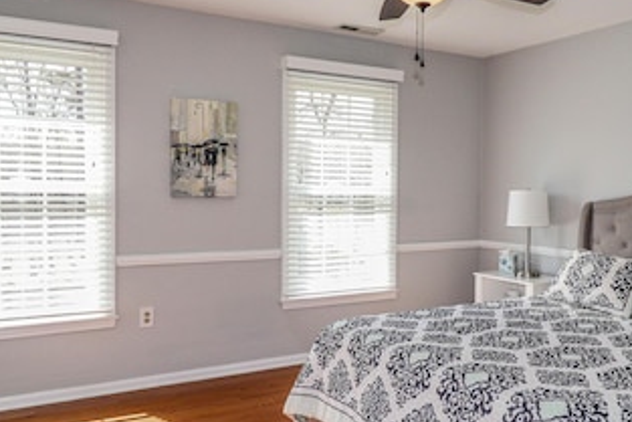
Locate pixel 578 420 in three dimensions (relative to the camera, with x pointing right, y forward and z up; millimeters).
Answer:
(811, 1893, -649)

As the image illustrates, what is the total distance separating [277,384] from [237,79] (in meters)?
2.13

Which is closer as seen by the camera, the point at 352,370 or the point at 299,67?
the point at 352,370

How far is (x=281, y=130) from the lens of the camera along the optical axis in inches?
188

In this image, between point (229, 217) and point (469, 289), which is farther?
point (469, 289)

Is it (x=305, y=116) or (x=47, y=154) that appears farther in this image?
(x=305, y=116)

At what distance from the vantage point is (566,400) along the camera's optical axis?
2.00 metres

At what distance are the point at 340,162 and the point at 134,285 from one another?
174cm

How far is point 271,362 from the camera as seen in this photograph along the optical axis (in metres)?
4.80

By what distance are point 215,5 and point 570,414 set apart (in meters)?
3.42

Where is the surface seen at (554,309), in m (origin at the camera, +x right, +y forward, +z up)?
(1.33, 3.47, -0.55)

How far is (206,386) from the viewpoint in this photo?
14.4 feet

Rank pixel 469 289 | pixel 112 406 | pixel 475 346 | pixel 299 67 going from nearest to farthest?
pixel 475 346
pixel 112 406
pixel 299 67
pixel 469 289

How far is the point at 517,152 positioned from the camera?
518 cm

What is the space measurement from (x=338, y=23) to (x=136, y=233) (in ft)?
6.59

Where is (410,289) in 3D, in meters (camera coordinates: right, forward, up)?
(0.80, 5.33, -0.66)

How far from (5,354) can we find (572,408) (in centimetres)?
337

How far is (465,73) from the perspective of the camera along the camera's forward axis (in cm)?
549

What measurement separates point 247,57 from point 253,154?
0.68m

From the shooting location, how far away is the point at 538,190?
4.89 meters

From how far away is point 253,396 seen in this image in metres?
4.16

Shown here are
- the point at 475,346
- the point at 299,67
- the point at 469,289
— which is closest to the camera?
the point at 475,346

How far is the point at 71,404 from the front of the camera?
4.10 m
